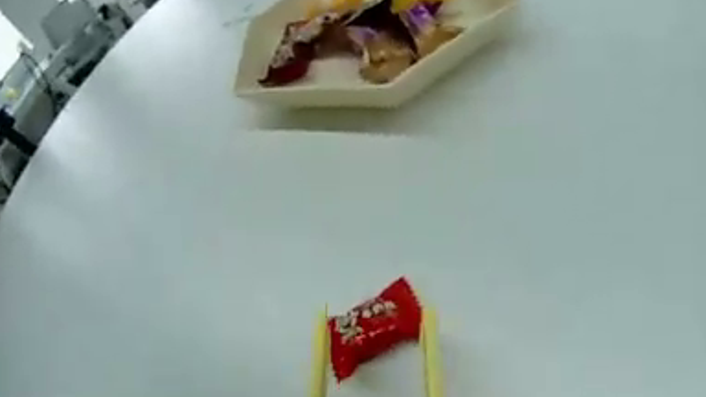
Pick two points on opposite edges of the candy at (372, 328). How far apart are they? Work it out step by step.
Real span: about 2.3 cm
Edge pixels: (359, 304), (385, 352)
Apparent span = sqrt((385 - 359)^2 + (352 - 304)^2) = 55 px
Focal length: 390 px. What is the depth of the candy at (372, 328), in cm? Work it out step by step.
Distance from the camera = focal length * real span / apparent span = 390 * 2.3 / 55 = 16.3 cm
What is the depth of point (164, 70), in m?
0.381
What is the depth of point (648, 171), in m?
0.153
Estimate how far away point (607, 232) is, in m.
0.148
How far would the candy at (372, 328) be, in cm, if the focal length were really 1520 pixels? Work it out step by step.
Distance from the camera = focal length * real span / apparent span = 1520 * 2.3 / 55 = 63.6 cm
